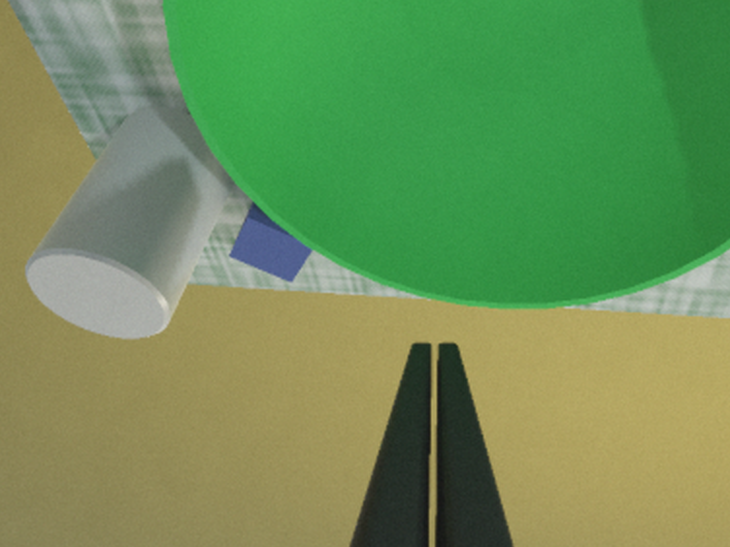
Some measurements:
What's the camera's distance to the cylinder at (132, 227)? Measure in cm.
It's roughly 22.4 cm from the lens.
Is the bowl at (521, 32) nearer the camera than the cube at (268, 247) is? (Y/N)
Y
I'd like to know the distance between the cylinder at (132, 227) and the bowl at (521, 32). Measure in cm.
Roughly 13.4 cm in a straight line.
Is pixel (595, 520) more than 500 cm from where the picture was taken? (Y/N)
N
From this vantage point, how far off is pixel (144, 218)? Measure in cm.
Maybe 22.8 cm.
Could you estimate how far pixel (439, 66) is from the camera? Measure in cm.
About 21.8 cm from the camera.
